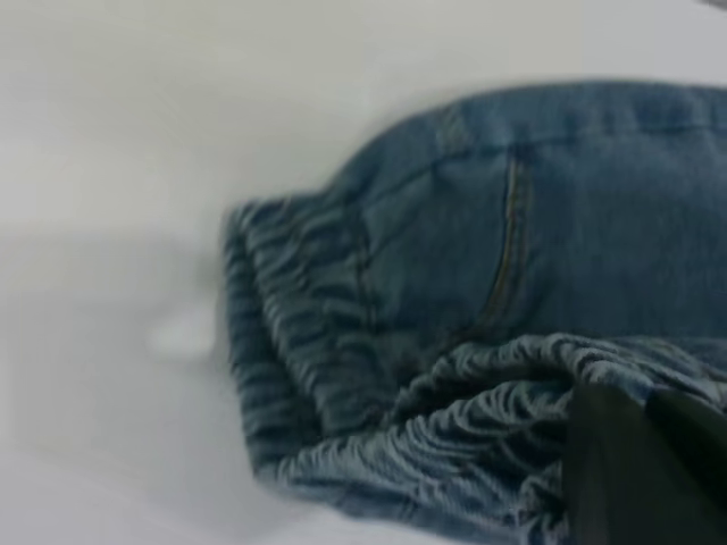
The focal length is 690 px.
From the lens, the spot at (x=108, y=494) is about 9.0 inches away.
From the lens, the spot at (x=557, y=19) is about 12.9 inches away.
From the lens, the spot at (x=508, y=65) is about 12.3 inches away.
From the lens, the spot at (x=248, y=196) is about 10.2 inches away.
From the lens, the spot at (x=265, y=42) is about 10.5 inches away.
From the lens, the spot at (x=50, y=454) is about 8.9 inches away.
